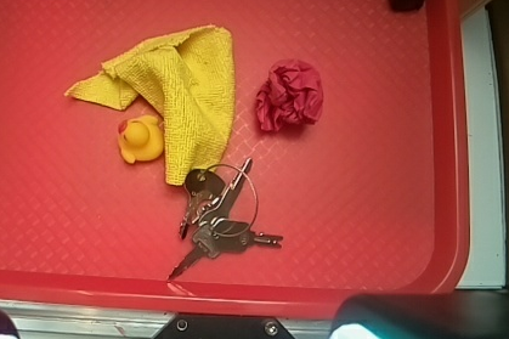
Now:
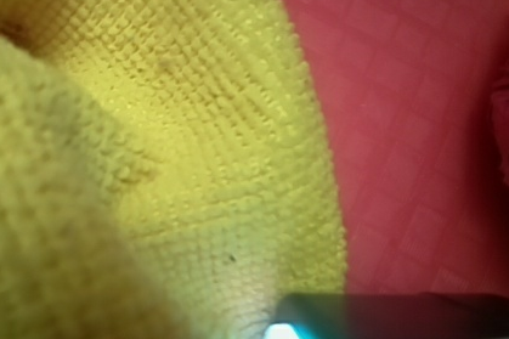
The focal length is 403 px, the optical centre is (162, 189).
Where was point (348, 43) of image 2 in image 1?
[238, 62]
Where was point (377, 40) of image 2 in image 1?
[246, 64]
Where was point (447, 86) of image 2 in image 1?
[259, 81]
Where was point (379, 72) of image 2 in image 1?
[243, 72]
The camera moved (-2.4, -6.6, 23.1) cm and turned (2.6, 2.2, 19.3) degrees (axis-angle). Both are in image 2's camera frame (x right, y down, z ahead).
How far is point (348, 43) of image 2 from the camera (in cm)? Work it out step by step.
Same point in image 1: (238, 62)
Lens distortion: small
Corrected for the turn = (238, 62) rotated by (-2.6, -2.2, -19.3) degrees = (179, 67)
Disparity in x = 179 - 348 = -169 px
Pixels from centre = 179 - 162 = 17 px
Depth = (focal length · move right - pixels from centre · move ahead) / disparity = (403 · (-2.4) - 17 · 23.1) / (-169) = (-967.2 - 392.7) / (-169) = -1359.9 / (-169) = 8.0 cm
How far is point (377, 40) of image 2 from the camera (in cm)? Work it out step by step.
Same point in image 1: (246, 64)
Lens distortion: too large to triangulate
Estimated depth ≈ 7.8 cm
